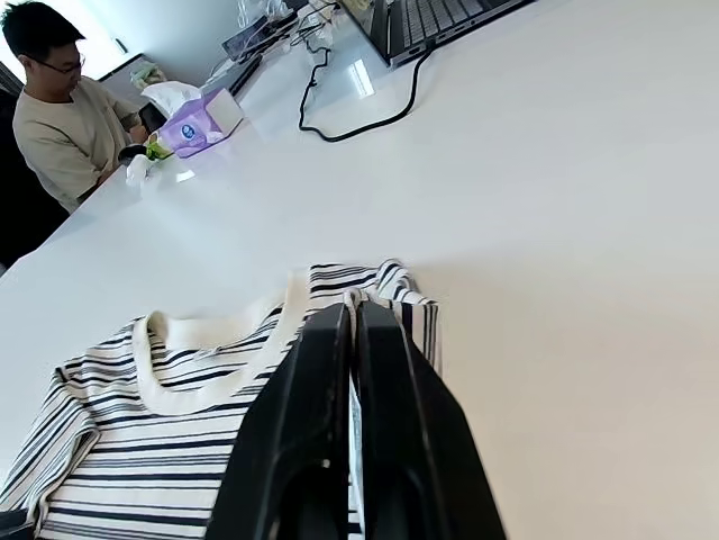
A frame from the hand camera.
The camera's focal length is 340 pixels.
Is the T-shirt near (126, 452) or is the tissue box the farther one from the camera?
=> The tissue box.
Distance, the T-shirt near (126, 452) to the tissue box near (206, 120)? No need to be exact. Say it as you would aloud.
=> Fifty-six centimetres.
how long is the thing, the tissue box
No need to be exact. Say it as you would aloud.
=> Sixteen centimetres.
